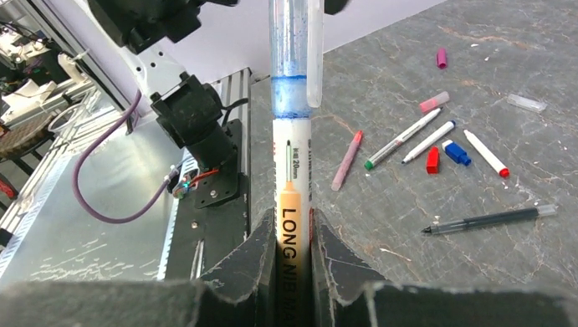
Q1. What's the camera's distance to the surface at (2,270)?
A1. 626 mm

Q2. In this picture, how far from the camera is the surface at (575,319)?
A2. 31 mm

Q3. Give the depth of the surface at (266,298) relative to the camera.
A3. 81 mm

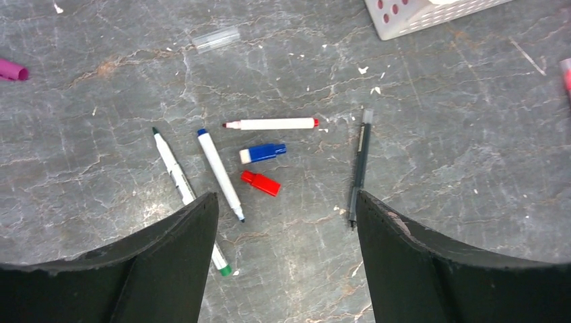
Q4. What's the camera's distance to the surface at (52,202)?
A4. 217 mm

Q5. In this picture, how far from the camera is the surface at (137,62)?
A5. 240 mm

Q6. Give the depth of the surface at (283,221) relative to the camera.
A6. 262 mm

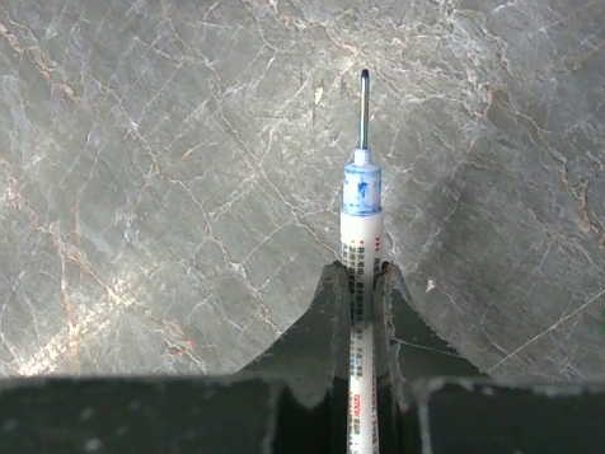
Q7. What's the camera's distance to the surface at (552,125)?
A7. 153 mm

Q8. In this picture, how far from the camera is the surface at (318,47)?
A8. 182 mm

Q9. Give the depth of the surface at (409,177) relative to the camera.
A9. 173 mm

